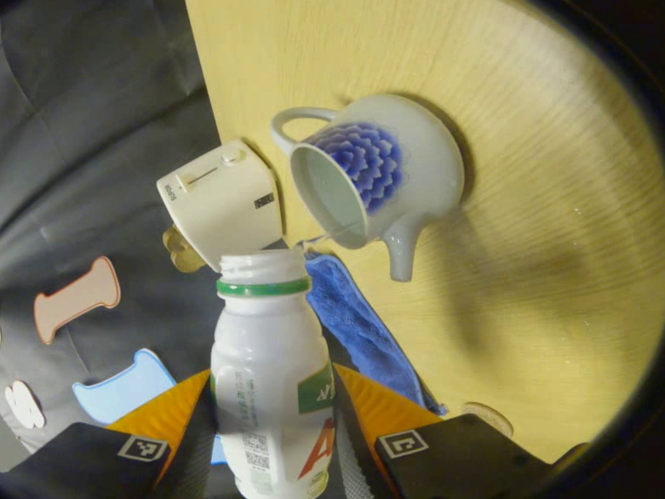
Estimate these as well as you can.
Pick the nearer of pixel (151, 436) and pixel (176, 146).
pixel (151, 436)
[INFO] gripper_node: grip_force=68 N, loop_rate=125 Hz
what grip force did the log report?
68 N
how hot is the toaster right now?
Can't tell the toaster's temperature from a photo.
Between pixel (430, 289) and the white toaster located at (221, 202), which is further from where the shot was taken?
white toaster located at (221, 202)
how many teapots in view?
Just one
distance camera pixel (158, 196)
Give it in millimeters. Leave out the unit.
555
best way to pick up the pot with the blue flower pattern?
By its handle, keeping it upright
